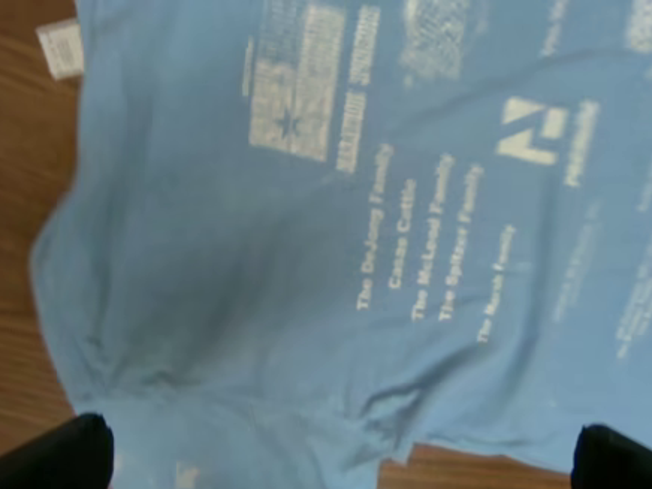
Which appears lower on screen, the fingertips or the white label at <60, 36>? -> the fingertips
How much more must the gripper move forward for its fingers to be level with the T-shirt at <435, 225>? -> roughly 0.245 metres
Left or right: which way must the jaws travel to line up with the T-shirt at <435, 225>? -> right
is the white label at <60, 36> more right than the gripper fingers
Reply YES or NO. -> NO
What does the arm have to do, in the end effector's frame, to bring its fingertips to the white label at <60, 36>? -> 0.171 metres left, then 0.071 metres up, then 0.249 metres forward
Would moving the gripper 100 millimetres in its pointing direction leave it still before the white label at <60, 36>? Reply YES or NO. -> YES
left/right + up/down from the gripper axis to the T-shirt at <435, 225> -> 0.062 metres right, then 0.047 metres down
